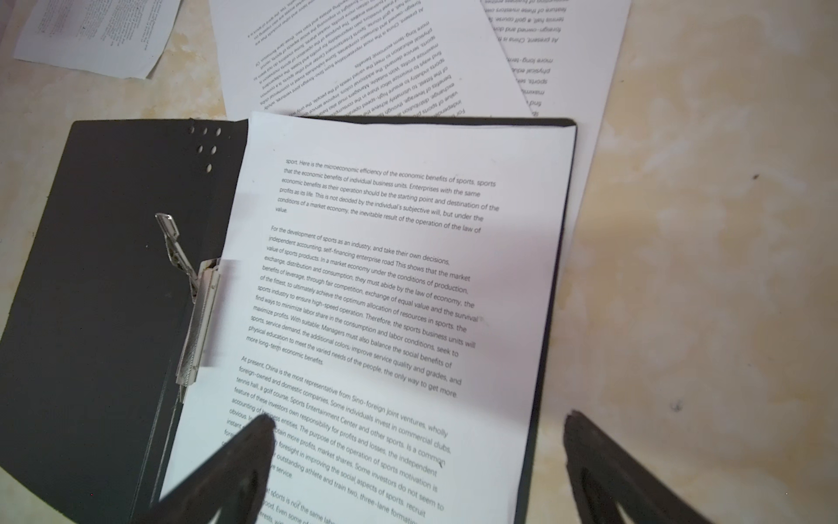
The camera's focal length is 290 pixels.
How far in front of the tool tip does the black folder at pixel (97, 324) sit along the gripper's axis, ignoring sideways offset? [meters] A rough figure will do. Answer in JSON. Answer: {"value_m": 0.14}
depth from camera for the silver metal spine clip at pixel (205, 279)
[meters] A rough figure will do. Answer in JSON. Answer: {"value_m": 0.20}
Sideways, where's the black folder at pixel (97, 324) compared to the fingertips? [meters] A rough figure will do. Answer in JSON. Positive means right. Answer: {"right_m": -0.27}
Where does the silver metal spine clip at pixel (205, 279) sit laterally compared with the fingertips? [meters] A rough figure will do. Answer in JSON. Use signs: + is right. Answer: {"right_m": -0.14}
